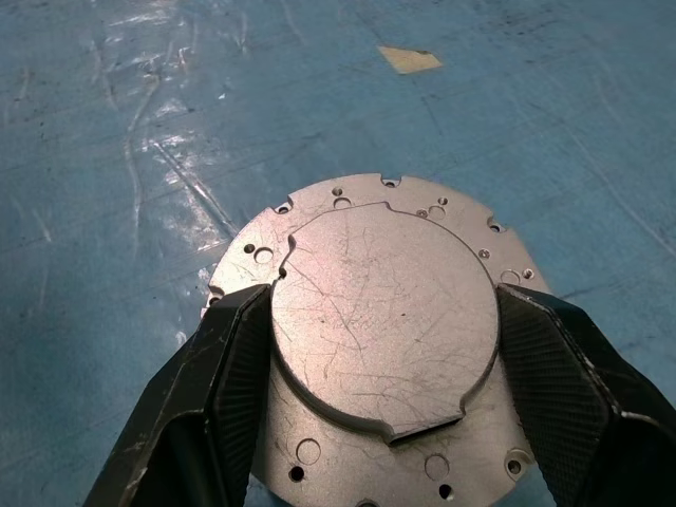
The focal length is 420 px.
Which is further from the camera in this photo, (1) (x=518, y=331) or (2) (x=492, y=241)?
(2) (x=492, y=241)

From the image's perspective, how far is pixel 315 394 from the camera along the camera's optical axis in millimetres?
83

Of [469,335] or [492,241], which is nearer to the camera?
[469,335]

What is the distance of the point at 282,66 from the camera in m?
0.21

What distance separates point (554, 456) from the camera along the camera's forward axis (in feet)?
0.24

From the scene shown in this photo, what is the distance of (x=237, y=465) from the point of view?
0.07m

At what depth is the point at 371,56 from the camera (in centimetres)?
21.4

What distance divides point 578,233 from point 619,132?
6.4cm

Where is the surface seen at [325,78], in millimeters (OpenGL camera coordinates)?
(-4, 87, -204)

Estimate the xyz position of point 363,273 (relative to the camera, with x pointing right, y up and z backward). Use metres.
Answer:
(0.007, -0.004, -0.098)

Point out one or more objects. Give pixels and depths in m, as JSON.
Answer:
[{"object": "raised scalloped lid", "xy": [385, 318], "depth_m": 0.092}]

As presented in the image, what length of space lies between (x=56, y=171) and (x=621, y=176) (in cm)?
23.4

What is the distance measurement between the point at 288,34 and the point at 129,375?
189mm

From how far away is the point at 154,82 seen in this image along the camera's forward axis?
206 mm

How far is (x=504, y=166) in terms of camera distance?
0.567ft

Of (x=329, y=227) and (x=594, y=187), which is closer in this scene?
(x=329, y=227)

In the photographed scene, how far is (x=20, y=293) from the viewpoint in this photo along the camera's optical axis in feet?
0.47

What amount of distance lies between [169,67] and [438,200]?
0.17 metres
